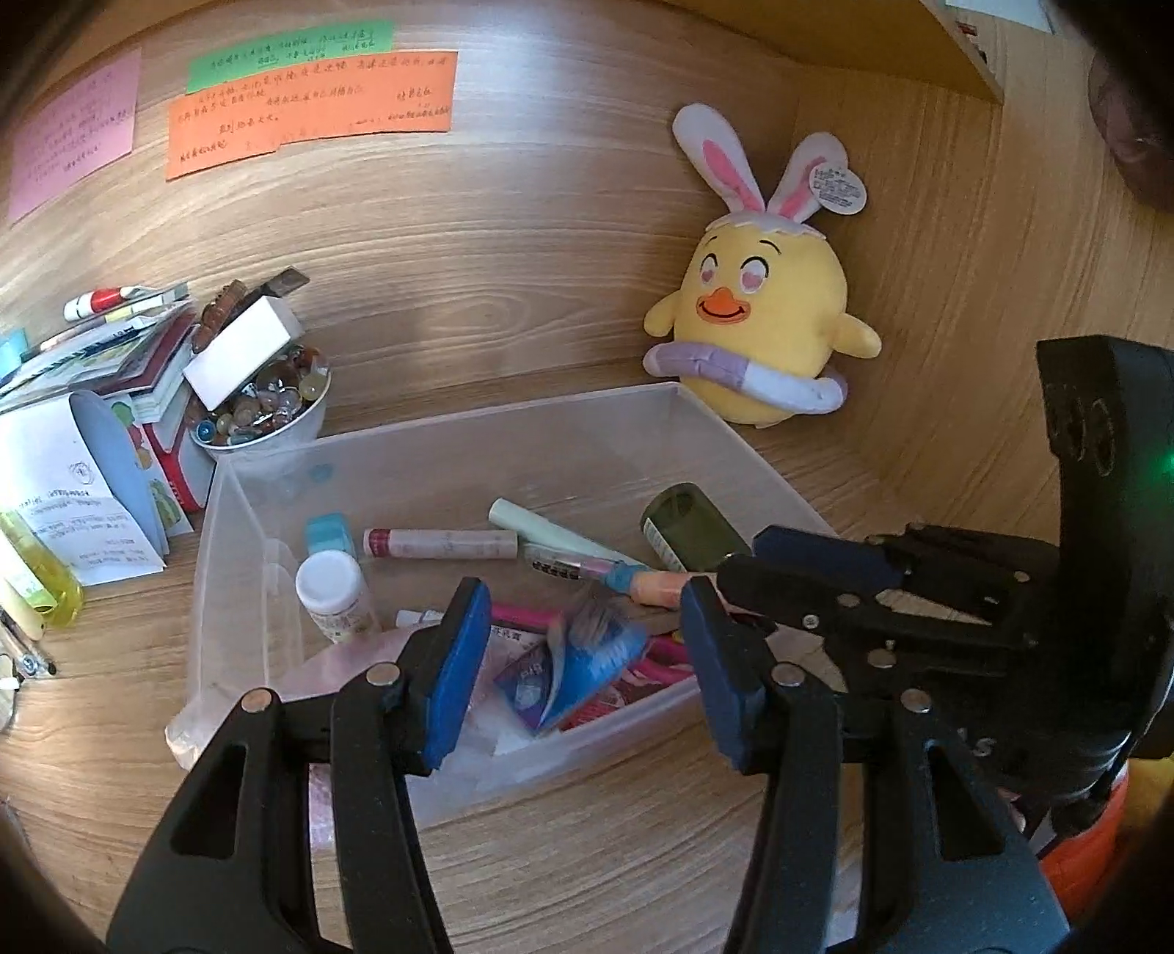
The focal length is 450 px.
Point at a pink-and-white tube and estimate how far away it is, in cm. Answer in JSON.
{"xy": [439, 543], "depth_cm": 22.1}
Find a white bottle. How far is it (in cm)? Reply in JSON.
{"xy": [334, 587], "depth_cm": 15.2}
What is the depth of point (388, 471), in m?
0.205
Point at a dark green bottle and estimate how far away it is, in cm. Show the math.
Location: (690, 529)
Edges: (655, 552), (721, 513)
Apparent span = sqrt((721 - 655)^2 + (552 - 513)^2) = 77 px
Real span ≈ 4.0 cm
Distance = focal length * real span / apparent span = 450 * 4.0 / 77 = 23.4 cm
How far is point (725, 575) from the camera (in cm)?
14.4
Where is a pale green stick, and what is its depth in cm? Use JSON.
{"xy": [543, 529], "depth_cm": 23.6}
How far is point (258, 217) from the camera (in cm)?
20.6
